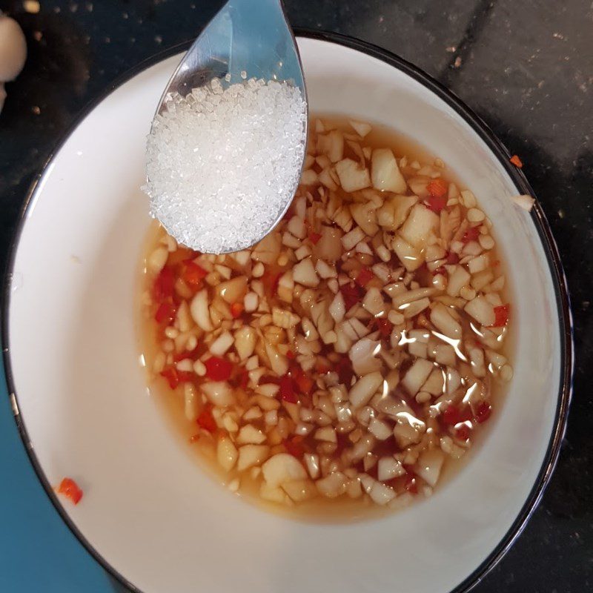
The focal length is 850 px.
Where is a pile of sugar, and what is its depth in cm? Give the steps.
Pixel: (225, 161)
Opposite edges: (175, 237), (279, 83)
Apparent span = sqrt((279 - 175)^2 + (237 - 83)^2) = 186 px
True span ≈ 4.4 cm
Depth = focal length * true span / apparent span = 850 * 4.4 / 186 = 20.1 cm
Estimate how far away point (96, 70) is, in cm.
22.6
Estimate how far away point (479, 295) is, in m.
0.223
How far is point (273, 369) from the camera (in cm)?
23.3
